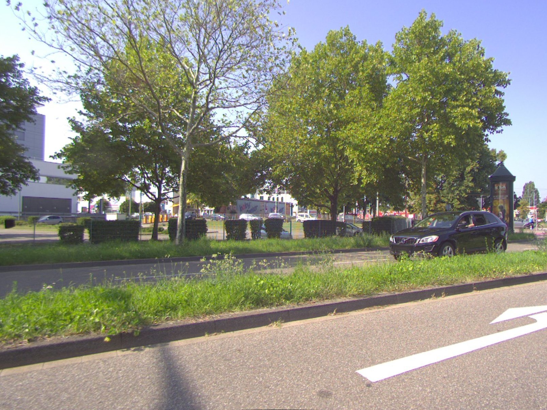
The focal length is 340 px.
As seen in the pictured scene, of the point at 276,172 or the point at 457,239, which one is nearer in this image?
the point at 457,239

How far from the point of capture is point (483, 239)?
8138 millimetres

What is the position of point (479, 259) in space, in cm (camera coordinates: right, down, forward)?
(465, 119, 749)

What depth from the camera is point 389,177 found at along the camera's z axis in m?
27.4

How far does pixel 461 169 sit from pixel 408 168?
52.3m

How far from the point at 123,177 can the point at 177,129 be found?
513cm

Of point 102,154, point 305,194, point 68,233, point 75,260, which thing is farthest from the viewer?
point 305,194

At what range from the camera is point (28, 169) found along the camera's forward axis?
20.7m

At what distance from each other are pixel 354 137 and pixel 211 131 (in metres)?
9.49

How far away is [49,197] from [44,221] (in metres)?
23.3

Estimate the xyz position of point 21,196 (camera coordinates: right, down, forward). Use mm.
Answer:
(-44768, -1507, 60710)

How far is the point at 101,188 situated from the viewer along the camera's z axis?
2272 centimetres

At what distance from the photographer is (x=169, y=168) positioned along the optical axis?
2427cm

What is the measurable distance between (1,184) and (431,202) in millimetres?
70914

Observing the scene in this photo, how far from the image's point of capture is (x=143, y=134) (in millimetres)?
20364

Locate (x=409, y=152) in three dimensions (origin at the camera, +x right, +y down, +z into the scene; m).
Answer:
(9.60, -3.58, 23.62)

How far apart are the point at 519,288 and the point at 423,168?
1567 centimetres

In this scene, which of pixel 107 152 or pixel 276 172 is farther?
pixel 276 172

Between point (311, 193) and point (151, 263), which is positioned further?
point (311, 193)

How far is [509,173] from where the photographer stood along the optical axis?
79.2ft

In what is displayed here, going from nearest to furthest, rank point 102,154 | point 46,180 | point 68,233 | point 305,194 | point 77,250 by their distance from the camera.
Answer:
1. point 77,250
2. point 68,233
3. point 102,154
4. point 305,194
5. point 46,180

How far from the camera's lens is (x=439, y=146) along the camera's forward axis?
22465 millimetres

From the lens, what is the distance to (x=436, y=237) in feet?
33.3
